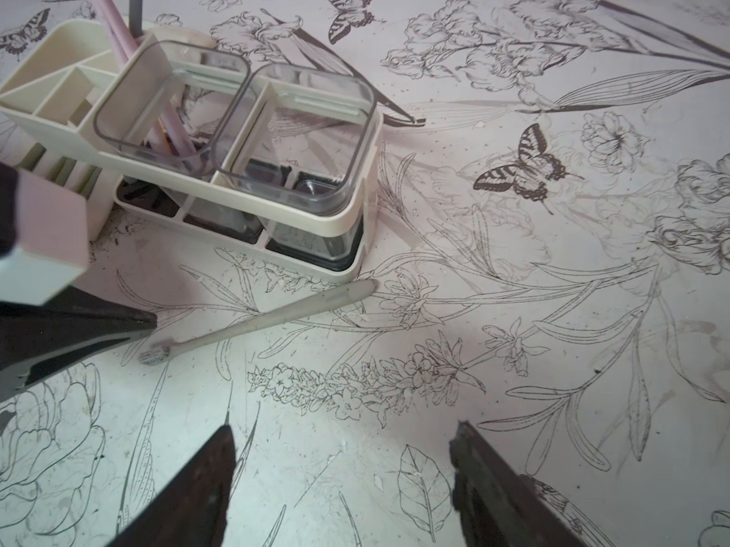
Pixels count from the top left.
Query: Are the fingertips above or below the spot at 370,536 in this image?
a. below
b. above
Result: b
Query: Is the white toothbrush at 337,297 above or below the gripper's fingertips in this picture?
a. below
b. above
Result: b
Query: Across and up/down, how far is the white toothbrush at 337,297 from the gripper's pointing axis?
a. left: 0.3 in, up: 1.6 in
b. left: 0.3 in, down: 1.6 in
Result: b
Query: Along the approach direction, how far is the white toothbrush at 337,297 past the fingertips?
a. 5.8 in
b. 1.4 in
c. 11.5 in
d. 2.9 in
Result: a
